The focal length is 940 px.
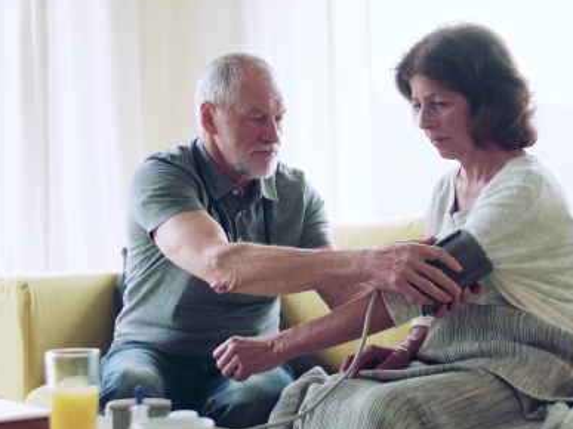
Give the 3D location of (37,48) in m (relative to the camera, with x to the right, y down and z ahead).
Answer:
(-0.86, -0.58, 3.29)

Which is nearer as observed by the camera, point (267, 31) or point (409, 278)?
point (409, 278)

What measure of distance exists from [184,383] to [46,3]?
5.73 feet

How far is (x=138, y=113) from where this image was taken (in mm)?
3610

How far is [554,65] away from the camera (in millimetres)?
2764

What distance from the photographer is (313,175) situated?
10.6ft

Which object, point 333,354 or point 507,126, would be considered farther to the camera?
point 333,354

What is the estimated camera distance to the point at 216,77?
2.24m

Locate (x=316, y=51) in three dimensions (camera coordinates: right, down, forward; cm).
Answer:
(10, -57, 326)

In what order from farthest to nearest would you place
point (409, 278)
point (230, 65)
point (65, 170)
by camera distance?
1. point (65, 170)
2. point (230, 65)
3. point (409, 278)

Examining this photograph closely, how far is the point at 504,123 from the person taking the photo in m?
1.81

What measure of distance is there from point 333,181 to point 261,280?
139cm

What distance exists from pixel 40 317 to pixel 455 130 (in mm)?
1098

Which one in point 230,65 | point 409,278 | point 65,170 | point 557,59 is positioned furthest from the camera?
point 65,170

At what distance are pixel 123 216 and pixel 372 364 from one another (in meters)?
1.85

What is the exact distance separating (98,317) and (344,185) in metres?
1.07

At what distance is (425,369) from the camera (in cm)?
166

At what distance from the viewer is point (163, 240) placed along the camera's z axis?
2028mm

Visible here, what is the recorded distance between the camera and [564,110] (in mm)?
2758

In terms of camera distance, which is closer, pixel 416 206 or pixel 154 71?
pixel 416 206

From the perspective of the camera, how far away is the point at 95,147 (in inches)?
136

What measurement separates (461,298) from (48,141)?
6.69 ft

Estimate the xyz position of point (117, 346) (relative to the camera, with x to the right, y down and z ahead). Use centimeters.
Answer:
(-39, 31, 221)
